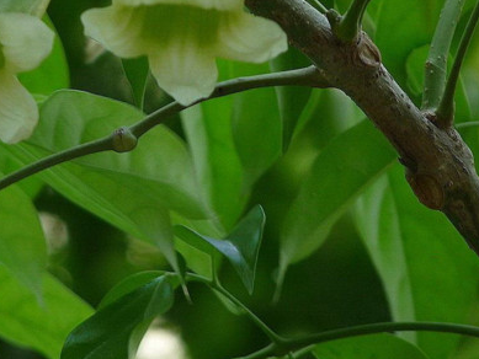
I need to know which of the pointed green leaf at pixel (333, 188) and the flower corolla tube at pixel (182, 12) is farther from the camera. the pointed green leaf
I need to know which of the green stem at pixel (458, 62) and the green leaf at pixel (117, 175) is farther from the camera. the green leaf
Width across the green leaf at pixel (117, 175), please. approx. 34 millimetres
